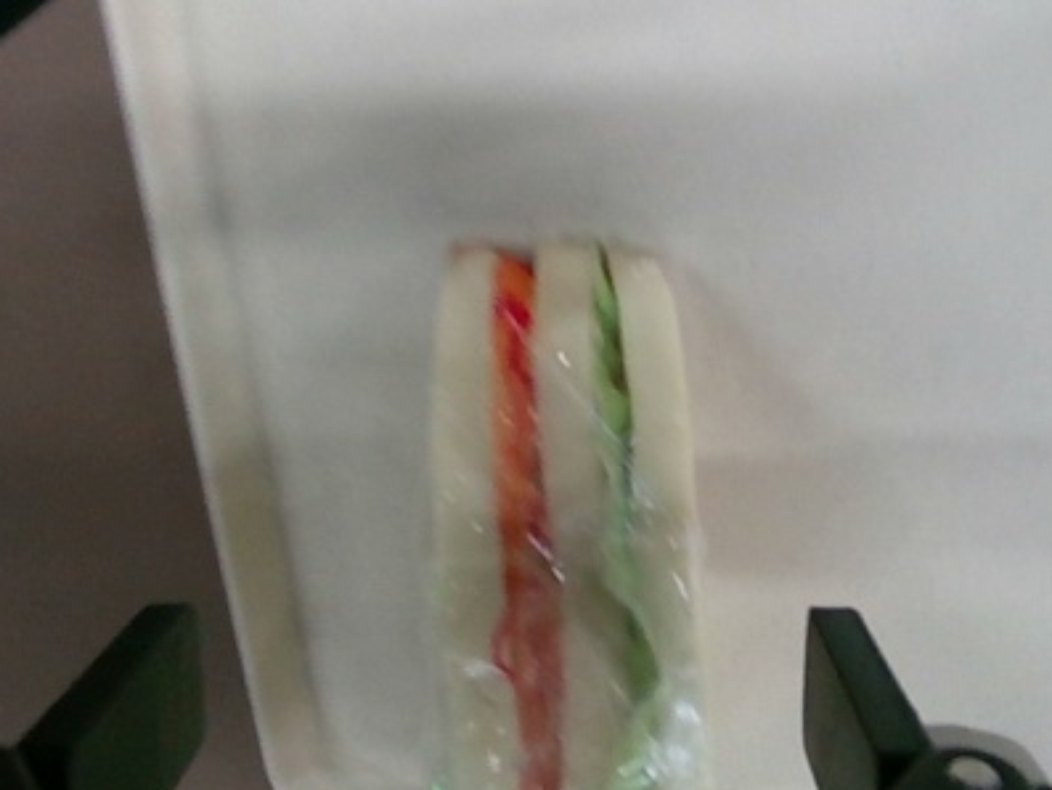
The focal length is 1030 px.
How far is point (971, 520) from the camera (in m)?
0.230
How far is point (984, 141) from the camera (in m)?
0.203
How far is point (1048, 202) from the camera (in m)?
0.205
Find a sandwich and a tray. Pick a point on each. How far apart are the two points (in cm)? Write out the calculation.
Sandwich: at (565, 520), depth: about 18.2 cm
Tray: at (979, 25), depth: about 19.6 cm
Difference in the image plane: about 12.1 cm
Depth difference = 19.6 - 18.2 = 1.4 cm
Distance = sqrt(difference in the image plane^2 + depth difference^2) = sqrt(12.1^2 + 1.4^2) = 12.2 cm
